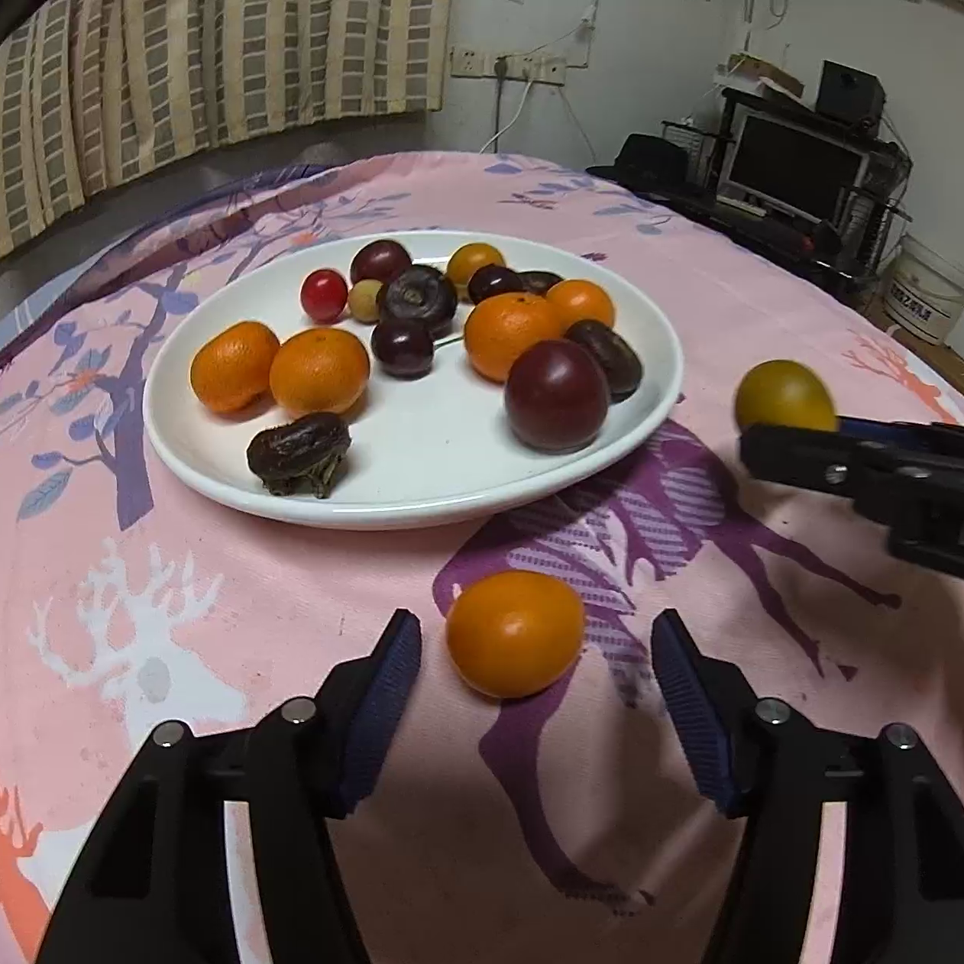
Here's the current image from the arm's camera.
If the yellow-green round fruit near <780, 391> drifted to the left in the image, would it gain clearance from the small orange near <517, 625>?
no
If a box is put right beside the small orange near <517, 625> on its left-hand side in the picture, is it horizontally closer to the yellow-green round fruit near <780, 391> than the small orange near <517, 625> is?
no
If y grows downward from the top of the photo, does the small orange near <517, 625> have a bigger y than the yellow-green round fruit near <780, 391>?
yes
